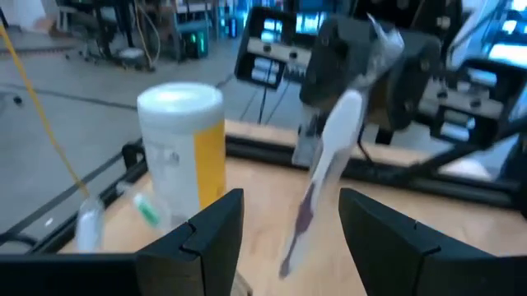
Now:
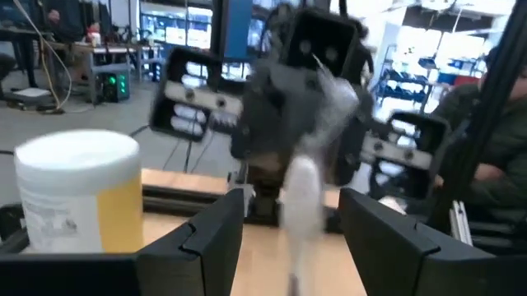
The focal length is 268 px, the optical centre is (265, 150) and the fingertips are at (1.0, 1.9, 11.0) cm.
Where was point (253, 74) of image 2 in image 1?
[322, 28]
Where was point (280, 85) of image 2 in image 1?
[346, 37]
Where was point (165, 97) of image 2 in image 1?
[247, 51]
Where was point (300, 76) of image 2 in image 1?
[366, 28]
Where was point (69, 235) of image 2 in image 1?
[174, 165]
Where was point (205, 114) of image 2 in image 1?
[279, 65]
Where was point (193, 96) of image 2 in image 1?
[270, 49]
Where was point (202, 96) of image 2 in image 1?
[278, 49]
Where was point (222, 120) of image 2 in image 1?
[294, 70]
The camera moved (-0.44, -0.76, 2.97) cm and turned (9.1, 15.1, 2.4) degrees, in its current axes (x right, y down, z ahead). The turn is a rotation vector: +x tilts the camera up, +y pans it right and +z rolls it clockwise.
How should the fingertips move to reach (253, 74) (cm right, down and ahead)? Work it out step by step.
Same point in image 1: (322, 28)
Lens distortion: small
Without the rotation = (322, 28) rotated by (-9.1, -15.1, -2.4) degrees = (245, 77)
Shift in x = 245 - 253 = -8 px, too small to triangulate
Depth: about 15.4 cm
Right of the camera = (x - centre x) * depth / focal length = (253 - 265) * 15.4 / 268 = -0.7 cm
Down from the camera = (y - centre y) * depth / focal length = (74 - 150) * 15.4 / 268 = -4.4 cm
Offset = (right, down, depth) - fingertips = (-0.7, -4.4, 15.4) - (1.0, 1.9, 11.0) = (-1.7, -6.3, 4.4) cm
Between the fingers? no
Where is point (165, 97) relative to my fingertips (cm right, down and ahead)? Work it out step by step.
Same point in image 1: (247, 51)
Lens distortion: small
Without the rotation = (247, 51) rotated by (-9.1, -15.1, -2.4) degrees = (172, 96)
Shift in x = 172 - 165 = 7 px, too small to triangulate
Depth: about 16.9 cm
Right of the camera = (x - centre x) * depth / focal length = (165 - 265) * 16.9 / 268 = -6.3 cm
Down from the camera = (y - centre y) * depth / focal length = (97 - 150) * 16.9 / 268 = -3.3 cm
Offset = (right, down, depth) - fingertips = (-6.3, -3.3, 16.9) - (1.0, 1.9, 11.0) = (-7.3, -5.2, 5.9) cm
Between the fingers? no
